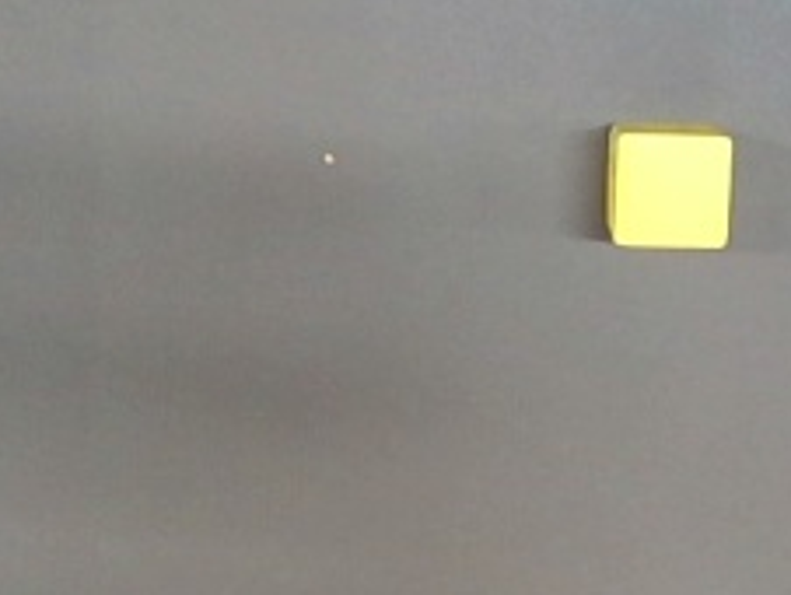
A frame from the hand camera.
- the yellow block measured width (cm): 5.0
